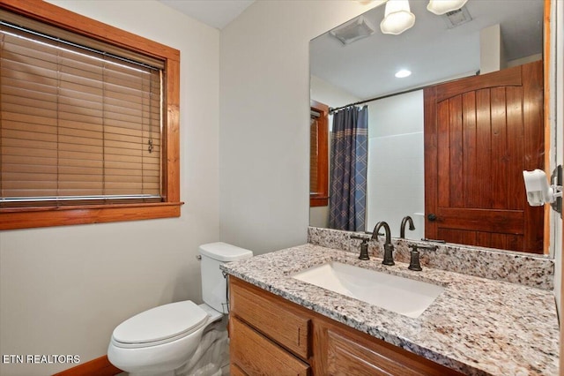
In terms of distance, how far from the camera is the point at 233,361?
1.06 metres

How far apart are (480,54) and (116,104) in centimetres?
198

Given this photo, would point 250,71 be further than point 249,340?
Yes

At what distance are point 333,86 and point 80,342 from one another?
2.10m

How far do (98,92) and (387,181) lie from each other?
1808 millimetres

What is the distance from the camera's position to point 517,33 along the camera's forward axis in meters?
0.89

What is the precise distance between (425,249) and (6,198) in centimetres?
208

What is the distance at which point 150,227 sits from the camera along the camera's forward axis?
72.1 inches

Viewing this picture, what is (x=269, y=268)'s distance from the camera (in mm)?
1023

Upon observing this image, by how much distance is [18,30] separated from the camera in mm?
1415

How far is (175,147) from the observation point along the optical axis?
6.34 ft

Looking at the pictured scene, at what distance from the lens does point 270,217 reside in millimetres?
1754

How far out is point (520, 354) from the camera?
0.50 metres

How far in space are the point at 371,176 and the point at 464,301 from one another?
2.19ft

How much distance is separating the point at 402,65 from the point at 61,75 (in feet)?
6.14

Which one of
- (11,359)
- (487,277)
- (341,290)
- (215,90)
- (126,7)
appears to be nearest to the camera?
(487,277)

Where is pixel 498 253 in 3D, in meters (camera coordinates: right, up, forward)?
(0.74, -0.23, 0.90)

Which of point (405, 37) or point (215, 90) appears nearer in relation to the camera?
point (405, 37)

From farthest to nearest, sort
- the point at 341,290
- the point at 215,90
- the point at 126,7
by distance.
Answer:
the point at 215,90, the point at 126,7, the point at 341,290

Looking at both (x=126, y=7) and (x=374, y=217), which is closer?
(x=374, y=217)

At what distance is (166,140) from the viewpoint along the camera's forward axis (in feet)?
6.23

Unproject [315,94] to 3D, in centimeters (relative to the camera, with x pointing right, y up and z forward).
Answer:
(19, 53, 149)

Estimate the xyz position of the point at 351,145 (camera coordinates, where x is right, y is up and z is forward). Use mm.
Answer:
(363, 224, 1368)
